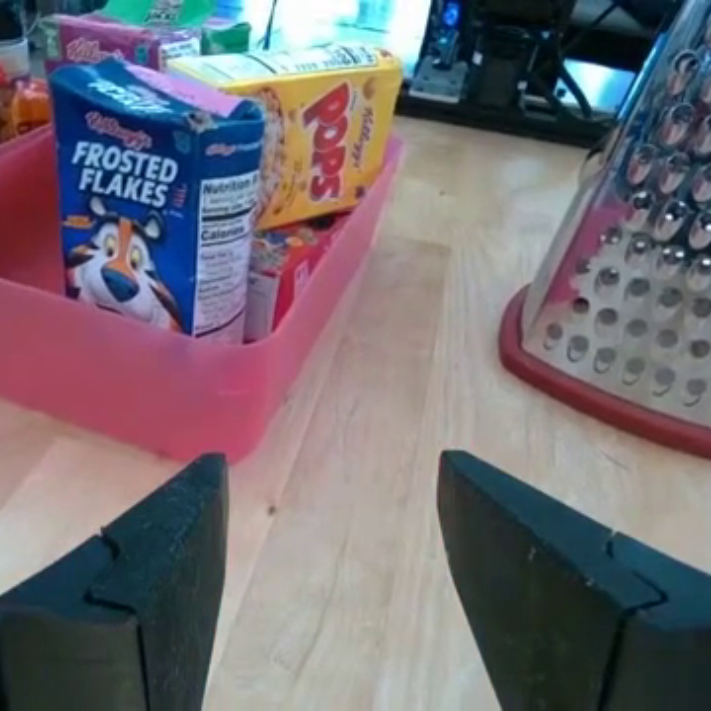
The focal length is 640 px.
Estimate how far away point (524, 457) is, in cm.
28.0
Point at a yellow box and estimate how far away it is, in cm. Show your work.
Position in the image: (324, 89)
Edges: (283, 53), (297, 220)
Size in pixels = sqrt((297 - 283)^2 + (220 - 53)^2) = 168 px
True size ≈ 7.9 cm
Distance from the camera = focal length * true size / size in pixels = 640 * 7.9 / 168 = 30.1 cm
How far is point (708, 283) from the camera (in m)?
0.264
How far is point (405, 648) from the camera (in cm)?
20.4
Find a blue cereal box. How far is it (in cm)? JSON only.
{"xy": [157, 137], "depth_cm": 22.2}
